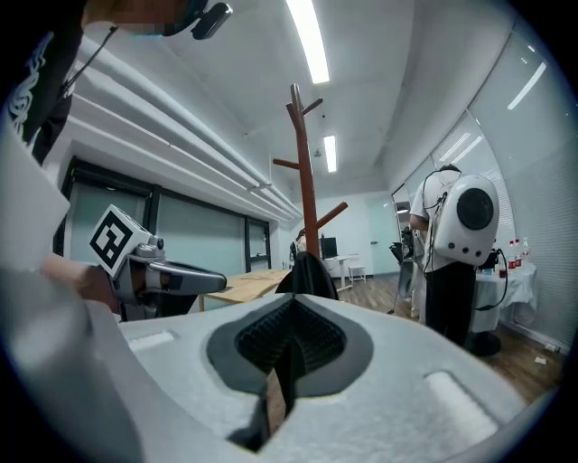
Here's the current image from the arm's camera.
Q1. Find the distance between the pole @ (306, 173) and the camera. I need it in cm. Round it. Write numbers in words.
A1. Thirty-five centimetres.

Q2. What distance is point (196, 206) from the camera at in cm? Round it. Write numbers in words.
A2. One hundred seventy-two centimetres.

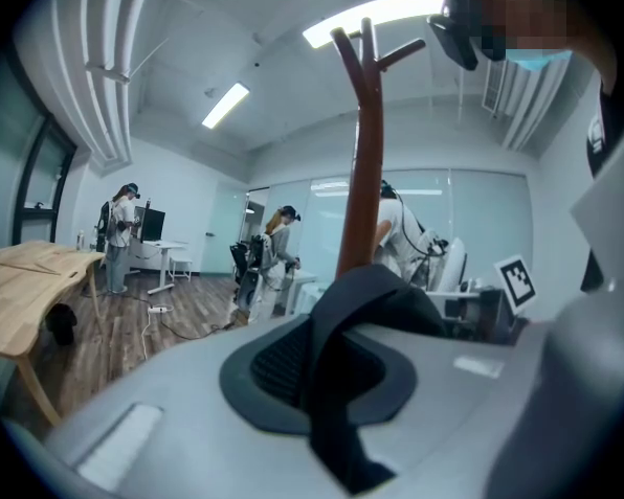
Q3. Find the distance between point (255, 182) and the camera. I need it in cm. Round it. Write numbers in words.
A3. Three hundred seventy-five centimetres.

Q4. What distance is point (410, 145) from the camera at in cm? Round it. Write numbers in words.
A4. One hundred eighty-six centimetres.

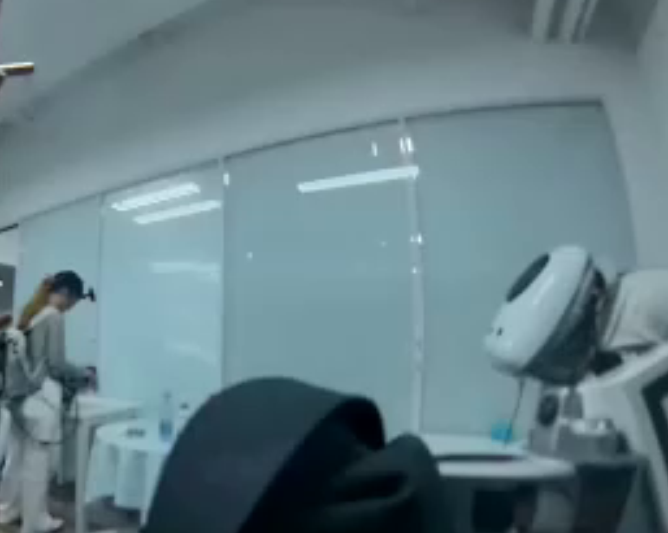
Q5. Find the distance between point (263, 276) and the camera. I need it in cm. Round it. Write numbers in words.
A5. Two hundred forty-two centimetres.

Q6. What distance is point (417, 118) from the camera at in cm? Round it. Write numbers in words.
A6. Two hundred forty-five centimetres.

